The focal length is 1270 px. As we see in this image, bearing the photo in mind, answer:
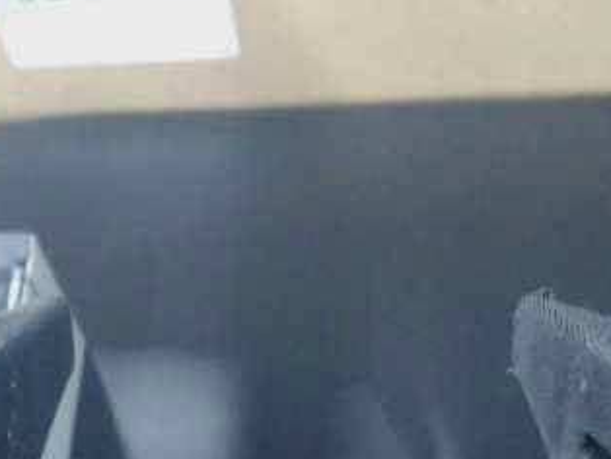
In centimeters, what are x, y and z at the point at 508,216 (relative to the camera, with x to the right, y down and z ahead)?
(5.8, -0.4, 36.5)

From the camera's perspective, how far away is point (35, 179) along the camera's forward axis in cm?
38.7

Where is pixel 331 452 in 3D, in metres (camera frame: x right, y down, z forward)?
(0.007, 0.058, 0.324)

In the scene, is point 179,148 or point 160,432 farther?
point 179,148

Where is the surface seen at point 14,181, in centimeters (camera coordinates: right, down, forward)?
(-8.9, -1.5, 38.8)

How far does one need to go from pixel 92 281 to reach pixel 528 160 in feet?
0.434

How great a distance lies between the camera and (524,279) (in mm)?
352

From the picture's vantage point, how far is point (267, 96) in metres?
0.391

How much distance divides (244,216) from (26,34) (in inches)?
3.26

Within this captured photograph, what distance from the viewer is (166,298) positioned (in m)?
0.357

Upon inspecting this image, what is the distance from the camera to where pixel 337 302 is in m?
0.352

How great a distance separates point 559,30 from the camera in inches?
14.37

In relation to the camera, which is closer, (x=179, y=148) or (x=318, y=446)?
(x=318, y=446)

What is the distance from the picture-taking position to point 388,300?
0.351 metres

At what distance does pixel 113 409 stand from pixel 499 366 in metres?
0.103

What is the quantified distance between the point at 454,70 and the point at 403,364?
3.74 inches

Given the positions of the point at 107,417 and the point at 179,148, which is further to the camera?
the point at 179,148

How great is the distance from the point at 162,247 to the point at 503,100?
0.372ft

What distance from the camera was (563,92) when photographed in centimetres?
38.8

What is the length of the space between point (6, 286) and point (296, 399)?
0.084 metres

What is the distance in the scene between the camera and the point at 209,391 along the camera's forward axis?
13.30 inches
